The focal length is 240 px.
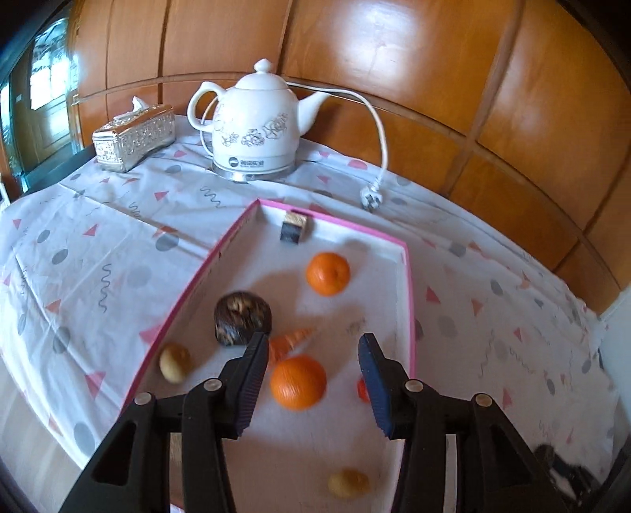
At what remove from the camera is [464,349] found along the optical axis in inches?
8.86

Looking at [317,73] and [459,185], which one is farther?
[459,185]

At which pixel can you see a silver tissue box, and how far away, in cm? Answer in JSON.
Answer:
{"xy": [131, 136], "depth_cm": 30.6}

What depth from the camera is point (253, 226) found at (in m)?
0.272

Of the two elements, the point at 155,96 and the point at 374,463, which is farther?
the point at 155,96

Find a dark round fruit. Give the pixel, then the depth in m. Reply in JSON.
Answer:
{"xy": [241, 318], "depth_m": 0.171}

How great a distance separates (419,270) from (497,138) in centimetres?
30.9

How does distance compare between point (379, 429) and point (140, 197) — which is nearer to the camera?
point (379, 429)

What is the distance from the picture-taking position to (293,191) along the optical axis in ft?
1.061

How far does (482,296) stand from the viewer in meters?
0.290

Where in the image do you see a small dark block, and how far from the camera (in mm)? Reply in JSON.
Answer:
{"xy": [294, 227], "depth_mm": 249}

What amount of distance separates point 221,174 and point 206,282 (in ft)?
0.757

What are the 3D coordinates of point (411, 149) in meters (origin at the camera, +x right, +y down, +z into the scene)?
(0.180, -0.231, 0.378)

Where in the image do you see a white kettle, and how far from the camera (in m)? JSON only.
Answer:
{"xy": [256, 126], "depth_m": 0.288}

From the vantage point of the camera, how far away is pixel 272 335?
19.2 centimetres

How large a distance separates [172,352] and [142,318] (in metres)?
0.069

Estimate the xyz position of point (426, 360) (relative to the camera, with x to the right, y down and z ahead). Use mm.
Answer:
(109, 83, 206)

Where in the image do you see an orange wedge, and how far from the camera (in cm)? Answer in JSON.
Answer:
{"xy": [292, 339], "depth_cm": 18.1}

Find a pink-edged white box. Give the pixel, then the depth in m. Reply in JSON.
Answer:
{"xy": [410, 300], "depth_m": 0.211}

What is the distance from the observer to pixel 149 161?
1.178 ft

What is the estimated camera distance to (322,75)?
0.331m

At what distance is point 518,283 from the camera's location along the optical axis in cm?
30.8
